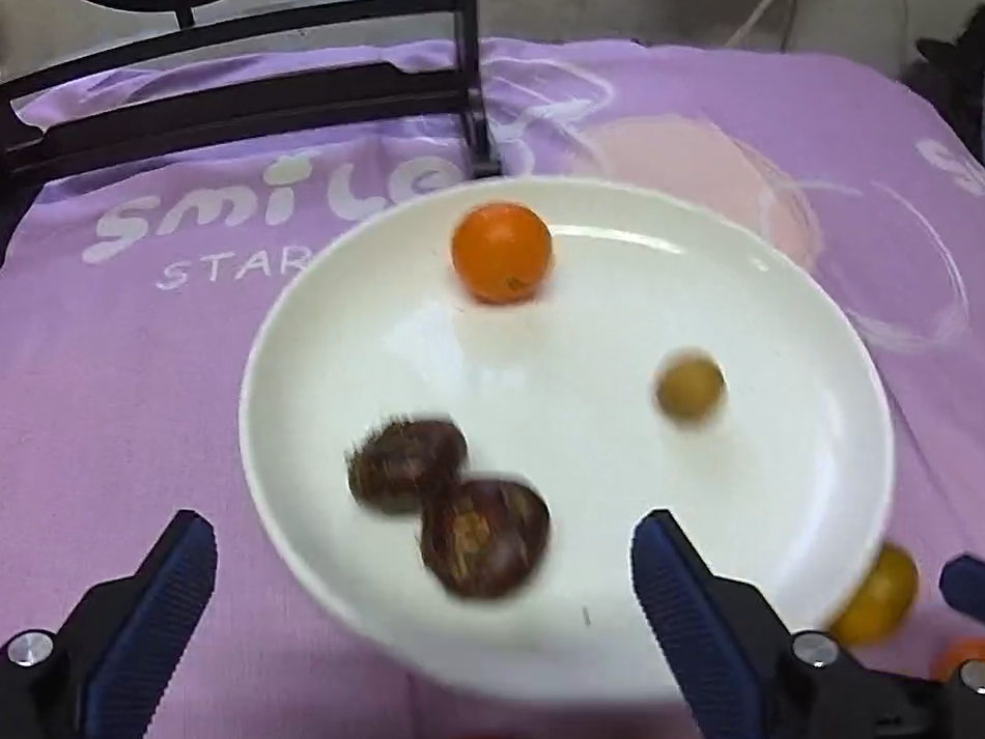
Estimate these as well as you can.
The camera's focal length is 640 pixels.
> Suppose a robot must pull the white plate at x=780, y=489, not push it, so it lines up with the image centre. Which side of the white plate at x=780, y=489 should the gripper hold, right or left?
Left.
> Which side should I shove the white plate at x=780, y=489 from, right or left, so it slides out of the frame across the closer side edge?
Left.
